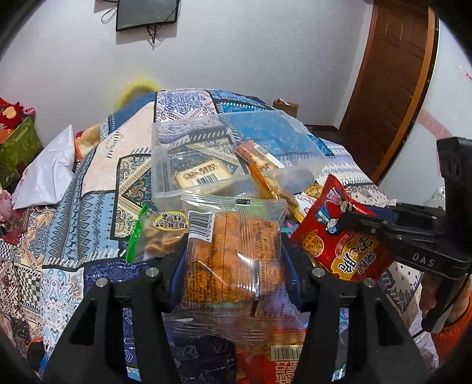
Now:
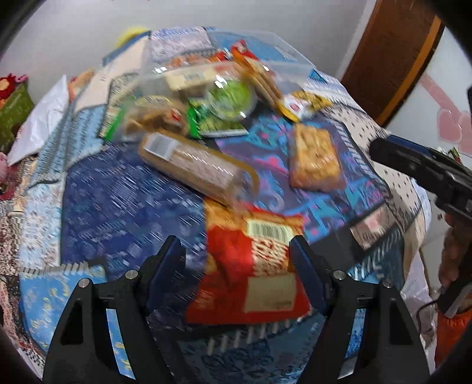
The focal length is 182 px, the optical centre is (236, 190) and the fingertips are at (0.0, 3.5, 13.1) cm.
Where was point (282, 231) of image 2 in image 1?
[296, 350]
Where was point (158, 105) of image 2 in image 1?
[175, 224]
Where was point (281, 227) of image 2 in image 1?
[296, 346]
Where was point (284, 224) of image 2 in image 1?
[298, 344]
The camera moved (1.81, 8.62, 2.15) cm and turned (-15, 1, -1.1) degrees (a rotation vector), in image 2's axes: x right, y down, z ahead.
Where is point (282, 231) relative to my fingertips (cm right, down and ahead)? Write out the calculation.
Match in image 1: (296, 350)
Lens distortion: too large to triangulate
Depth by eye ~ 12.6 cm
Right of the camera ~ 3.3 cm
Down from the camera ~ 3.0 cm
From the fingertips = (right, down, depth) - fingertips = (3.3, 3.0, 12.6) - (0.0, 3.5, 13.1) = (3.3, -0.5, -0.5) cm
Would the fingertips close on that exact spot? maybe
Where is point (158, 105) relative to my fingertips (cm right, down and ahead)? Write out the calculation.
Match in image 1: (175, 224)
Lens distortion: too large to triangulate
Depth by eye ~ 17.7 cm
Right of the camera ~ -8.9 cm
Down from the camera ~ -9.8 cm
From the fingertips = (right, down, depth) - fingertips = (-8.9, -9.8, 17.7) - (0.0, 3.5, 13.1) = (-8.9, -13.3, 4.6) cm
Would the fingertips close on that exact spot? no
